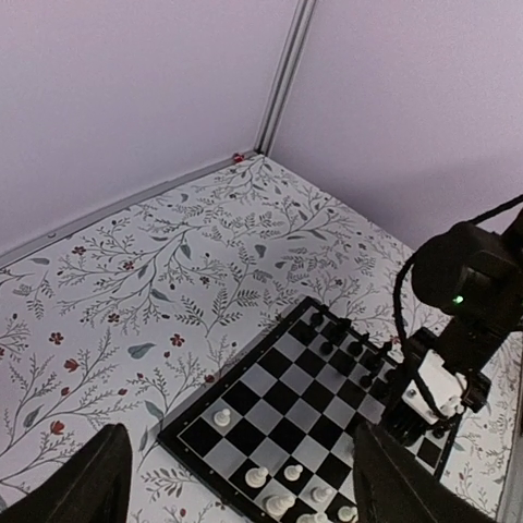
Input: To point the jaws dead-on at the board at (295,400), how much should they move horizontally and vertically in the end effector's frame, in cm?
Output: Right: 5.9 cm, then down: 22.0 cm
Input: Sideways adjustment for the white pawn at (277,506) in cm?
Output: Right: 3.3 cm
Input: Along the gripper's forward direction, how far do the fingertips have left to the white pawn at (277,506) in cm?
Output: About 10.0 cm
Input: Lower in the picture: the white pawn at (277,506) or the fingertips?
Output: The white pawn at (277,506)
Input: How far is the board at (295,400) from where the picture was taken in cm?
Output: About 38.4 cm
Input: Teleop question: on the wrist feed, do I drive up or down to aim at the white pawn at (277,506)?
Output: Down
